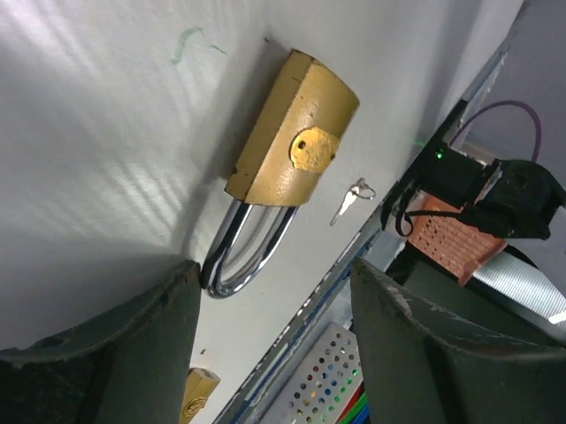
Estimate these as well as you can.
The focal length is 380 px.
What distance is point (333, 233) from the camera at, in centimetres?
About 31.5 centimetres
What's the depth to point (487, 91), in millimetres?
About 663 millimetres
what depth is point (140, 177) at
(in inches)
About 3.9 inches
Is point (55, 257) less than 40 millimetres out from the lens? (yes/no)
No
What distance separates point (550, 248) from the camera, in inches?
About 16.9 inches
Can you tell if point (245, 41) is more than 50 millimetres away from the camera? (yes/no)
Yes
